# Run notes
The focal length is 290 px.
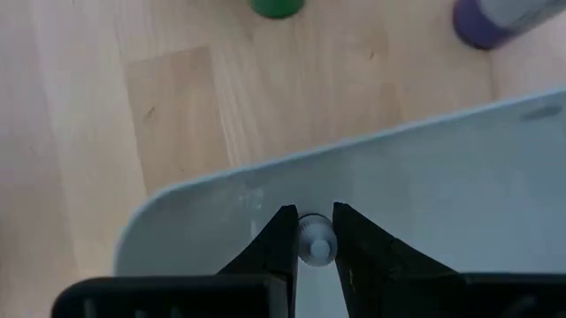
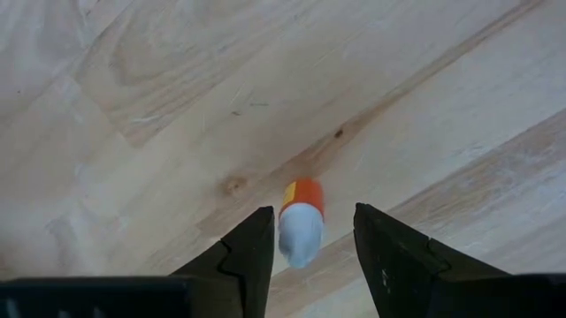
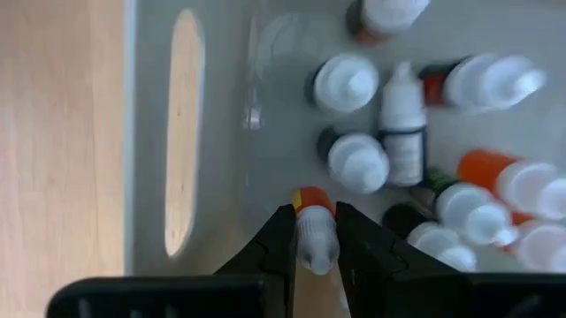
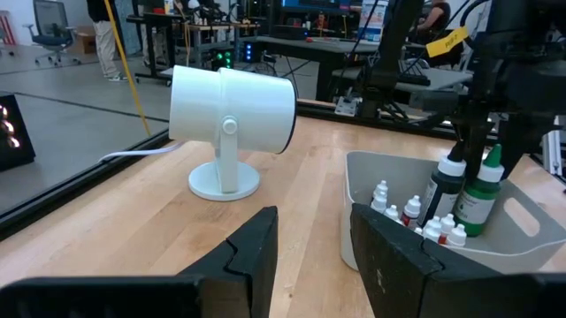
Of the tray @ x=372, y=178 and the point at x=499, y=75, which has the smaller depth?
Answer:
The point at x=499, y=75
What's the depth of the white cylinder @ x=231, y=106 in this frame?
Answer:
336 mm
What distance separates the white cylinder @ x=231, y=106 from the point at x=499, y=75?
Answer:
279 mm
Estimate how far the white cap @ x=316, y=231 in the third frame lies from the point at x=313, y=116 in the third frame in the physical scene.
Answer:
54 mm
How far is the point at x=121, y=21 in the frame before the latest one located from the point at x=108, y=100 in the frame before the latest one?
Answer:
34 mm
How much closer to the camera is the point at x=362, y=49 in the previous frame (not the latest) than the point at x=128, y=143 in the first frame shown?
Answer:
34 mm
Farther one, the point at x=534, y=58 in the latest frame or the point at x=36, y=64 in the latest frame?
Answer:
The point at x=36, y=64 in the latest frame
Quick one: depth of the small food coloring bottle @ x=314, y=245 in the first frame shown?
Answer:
87 mm
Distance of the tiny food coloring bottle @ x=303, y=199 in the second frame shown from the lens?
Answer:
110 mm
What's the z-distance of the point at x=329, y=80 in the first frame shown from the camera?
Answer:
144 mm
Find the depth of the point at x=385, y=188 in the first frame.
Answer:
138 mm
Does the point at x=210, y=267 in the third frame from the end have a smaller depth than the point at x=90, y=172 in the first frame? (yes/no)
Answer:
Yes
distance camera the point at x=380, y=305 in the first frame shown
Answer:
62 mm
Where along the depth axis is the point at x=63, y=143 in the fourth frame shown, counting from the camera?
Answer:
2177 mm
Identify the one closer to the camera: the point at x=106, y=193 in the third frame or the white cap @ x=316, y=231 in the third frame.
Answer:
The white cap @ x=316, y=231 in the third frame
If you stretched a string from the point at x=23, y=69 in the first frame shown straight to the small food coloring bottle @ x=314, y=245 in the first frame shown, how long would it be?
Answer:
181 mm
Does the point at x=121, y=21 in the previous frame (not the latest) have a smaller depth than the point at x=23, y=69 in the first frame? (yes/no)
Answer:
Yes
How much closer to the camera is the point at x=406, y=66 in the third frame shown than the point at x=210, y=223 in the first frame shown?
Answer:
27 mm
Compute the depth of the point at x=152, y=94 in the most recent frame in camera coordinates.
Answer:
3337 mm
